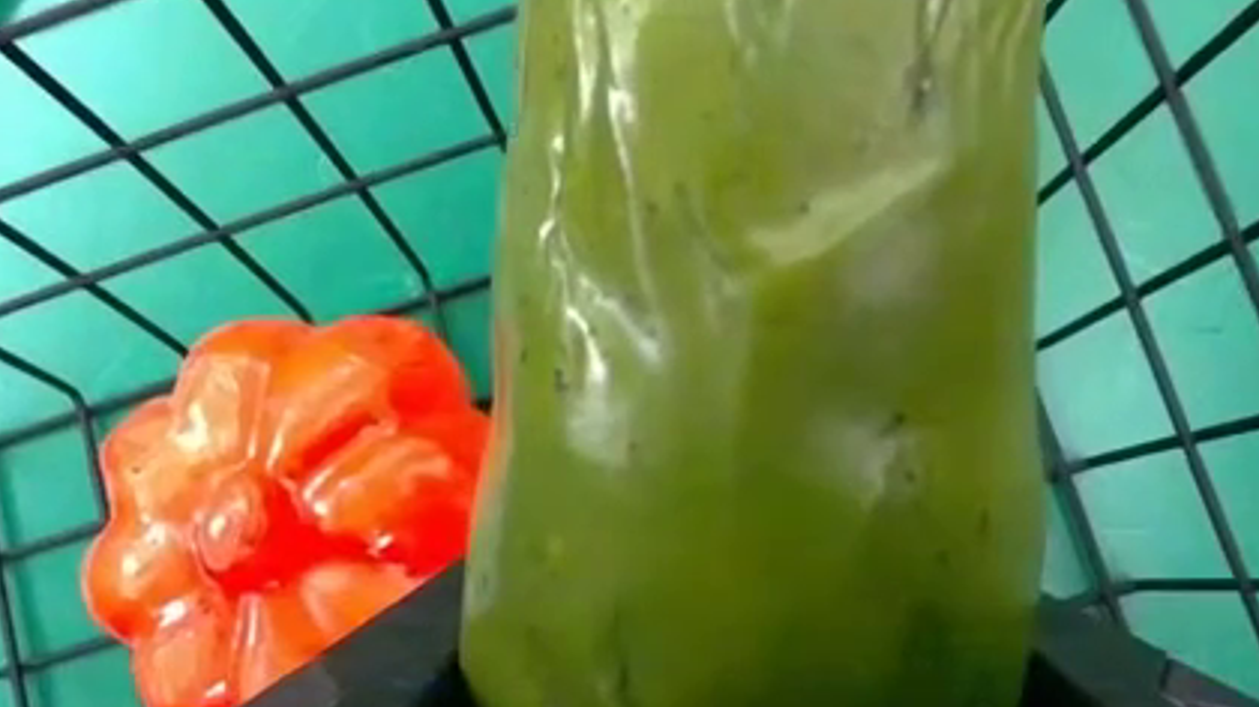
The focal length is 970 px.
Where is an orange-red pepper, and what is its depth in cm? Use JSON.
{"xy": [271, 549], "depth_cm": 15.0}
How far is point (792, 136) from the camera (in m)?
0.064
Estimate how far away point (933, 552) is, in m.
0.067
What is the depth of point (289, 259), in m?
0.221
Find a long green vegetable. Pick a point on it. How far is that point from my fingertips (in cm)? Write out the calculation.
Where the fingertips would meet: pixel (713, 578), depth ≈ 11.0 cm
Long green vegetable: pixel (750, 429), depth ≈ 6.5 cm
Forward = object depth − fingertip depth = 6.5 − 11.0 = -4.5 cm
Right of the fingertips ≈ -0.2 cm
Down from the fingertips ≈ -1.8 cm
Straight-line distance = √(forward² + right² + down²) = √((-4.5)² + (-0.2)² + (-1.8)²) = 4.9 cm
